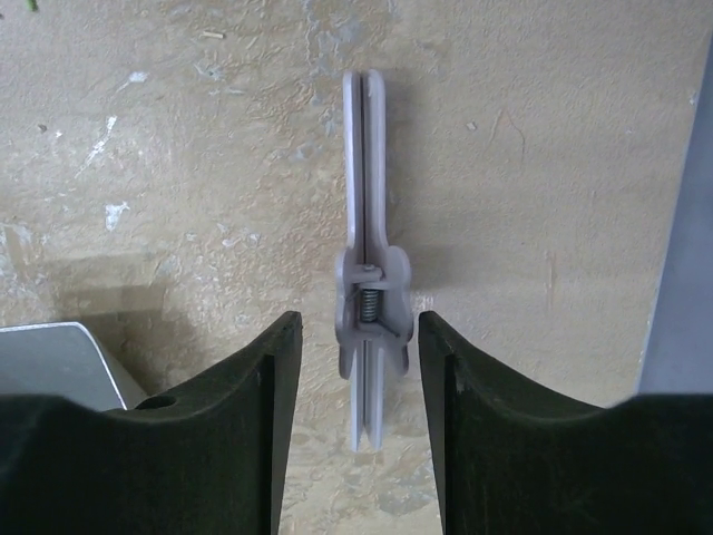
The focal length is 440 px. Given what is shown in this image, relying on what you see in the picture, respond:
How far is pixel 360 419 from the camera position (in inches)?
7.90

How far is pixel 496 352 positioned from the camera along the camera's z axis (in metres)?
0.19

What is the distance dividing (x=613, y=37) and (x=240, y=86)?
13.0 cm

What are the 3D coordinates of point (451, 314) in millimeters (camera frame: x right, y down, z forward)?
(37, 17, 183)

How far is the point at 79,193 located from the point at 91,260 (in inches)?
1.06

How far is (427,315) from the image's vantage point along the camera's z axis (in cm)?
14.0

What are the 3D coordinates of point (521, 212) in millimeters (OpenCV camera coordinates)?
(61, -24, 169)

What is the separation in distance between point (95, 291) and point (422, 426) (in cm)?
15.5

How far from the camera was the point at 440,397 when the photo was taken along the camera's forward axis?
0.355 feet

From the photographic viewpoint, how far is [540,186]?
0.17 m

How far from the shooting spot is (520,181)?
0.541 ft

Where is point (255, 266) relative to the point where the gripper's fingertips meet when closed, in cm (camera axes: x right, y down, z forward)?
(-4.2, -1.8, 2.6)

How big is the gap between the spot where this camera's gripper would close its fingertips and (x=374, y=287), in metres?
0.01

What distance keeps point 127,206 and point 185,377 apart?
78mm

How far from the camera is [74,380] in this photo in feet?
0.56

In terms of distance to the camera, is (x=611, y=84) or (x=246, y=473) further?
(x=611, y=84)

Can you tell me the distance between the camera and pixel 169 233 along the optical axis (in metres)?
0.17

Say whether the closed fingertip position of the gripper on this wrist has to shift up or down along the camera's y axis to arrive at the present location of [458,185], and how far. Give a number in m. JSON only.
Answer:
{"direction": "up", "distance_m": 0.049}

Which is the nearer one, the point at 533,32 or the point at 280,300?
the point at 533,32

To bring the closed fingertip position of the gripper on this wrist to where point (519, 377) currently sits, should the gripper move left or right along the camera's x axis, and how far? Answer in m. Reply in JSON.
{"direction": "right", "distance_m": 0.033}

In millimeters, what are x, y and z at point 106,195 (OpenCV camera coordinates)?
(-98, -30, 166)

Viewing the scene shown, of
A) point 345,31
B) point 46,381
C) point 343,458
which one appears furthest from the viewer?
point 343,458

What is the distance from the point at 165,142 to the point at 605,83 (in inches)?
6.29

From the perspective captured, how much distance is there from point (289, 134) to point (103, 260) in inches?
3.60

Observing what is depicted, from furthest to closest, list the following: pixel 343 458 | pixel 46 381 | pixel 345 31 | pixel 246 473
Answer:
pixel 343 458, pixel 46 381, pixel 345 31, pixel 246 473

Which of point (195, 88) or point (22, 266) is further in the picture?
point (22, 266)

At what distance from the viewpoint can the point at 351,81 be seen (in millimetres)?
149
